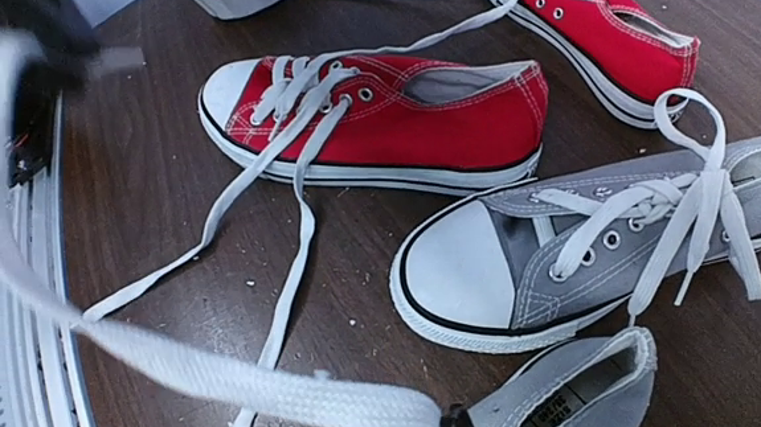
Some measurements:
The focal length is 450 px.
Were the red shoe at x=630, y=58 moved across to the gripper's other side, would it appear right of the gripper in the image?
no

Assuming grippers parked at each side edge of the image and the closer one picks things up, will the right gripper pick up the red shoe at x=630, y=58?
yes

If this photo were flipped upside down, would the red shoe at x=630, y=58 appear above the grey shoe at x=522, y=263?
no

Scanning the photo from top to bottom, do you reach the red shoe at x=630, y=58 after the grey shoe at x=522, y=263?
no

